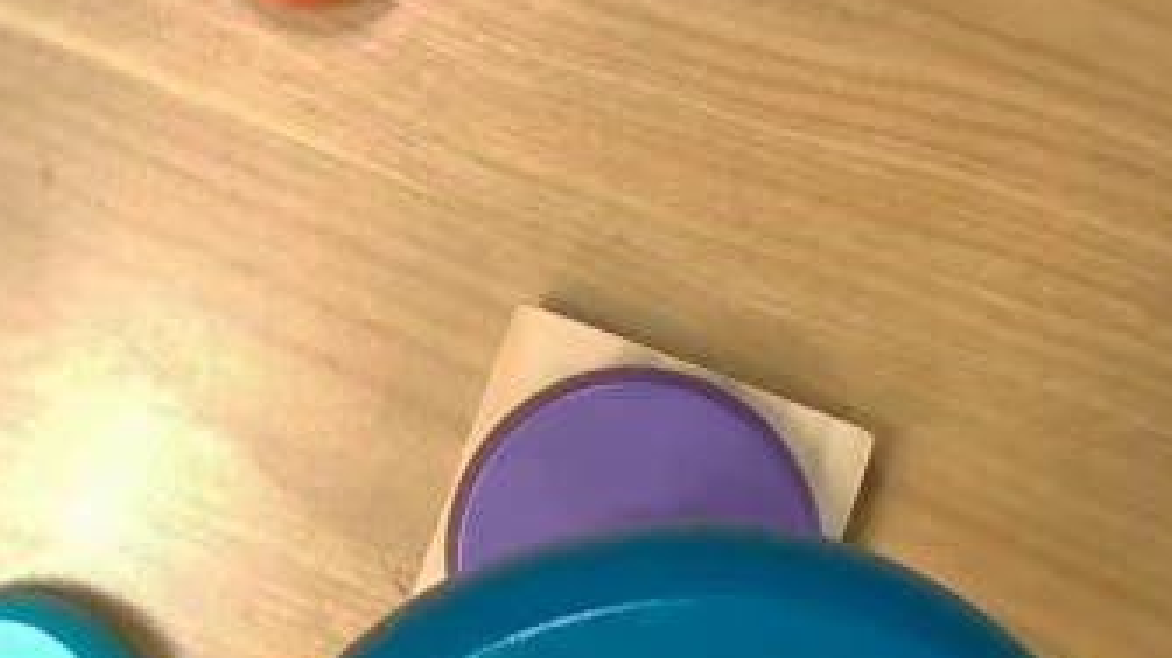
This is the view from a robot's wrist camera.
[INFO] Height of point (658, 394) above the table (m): 0.04
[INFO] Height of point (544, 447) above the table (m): 0.04
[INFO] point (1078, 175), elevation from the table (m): 0.00
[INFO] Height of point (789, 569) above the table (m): 0.23
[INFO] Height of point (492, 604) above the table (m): 0.23
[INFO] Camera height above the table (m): 0.31
